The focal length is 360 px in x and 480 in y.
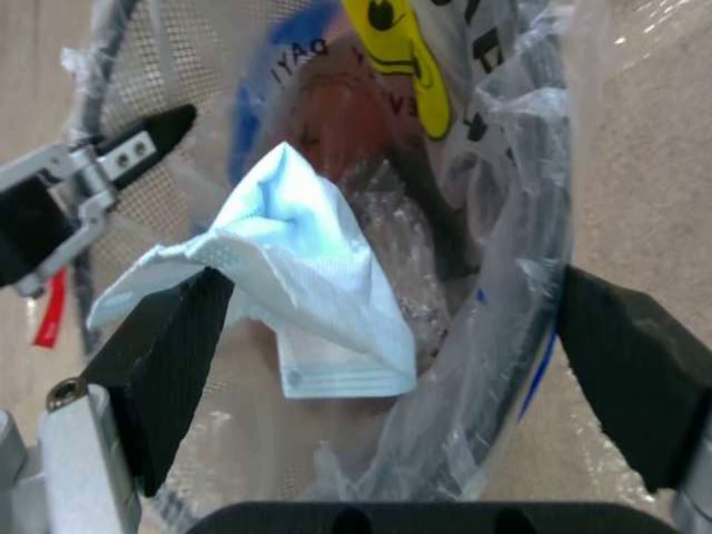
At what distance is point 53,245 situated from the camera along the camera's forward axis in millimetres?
176

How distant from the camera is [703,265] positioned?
0.33 meters

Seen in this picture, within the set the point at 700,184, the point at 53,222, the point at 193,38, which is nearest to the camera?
the point at 53,222

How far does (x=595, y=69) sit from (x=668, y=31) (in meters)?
0.06

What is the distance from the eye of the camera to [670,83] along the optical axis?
0.36 meters

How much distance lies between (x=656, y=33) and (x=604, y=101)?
64mm

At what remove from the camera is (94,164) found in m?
0.19

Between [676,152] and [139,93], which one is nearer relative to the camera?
[139,93]

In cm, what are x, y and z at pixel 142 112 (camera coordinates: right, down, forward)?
(-12.5, -6.8, 20.9)

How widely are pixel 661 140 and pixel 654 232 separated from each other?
0.231 feet

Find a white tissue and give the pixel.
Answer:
(297,298)

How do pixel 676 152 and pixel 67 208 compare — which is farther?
pixel 676 152

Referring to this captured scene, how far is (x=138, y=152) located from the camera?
207 millimetres

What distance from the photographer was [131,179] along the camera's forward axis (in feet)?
0.68

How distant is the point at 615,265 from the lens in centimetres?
35.9

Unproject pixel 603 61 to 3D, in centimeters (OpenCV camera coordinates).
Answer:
(26.7, -16.8, 38.7)

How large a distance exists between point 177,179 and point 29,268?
86 millimetres

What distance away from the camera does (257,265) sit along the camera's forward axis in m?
0.11
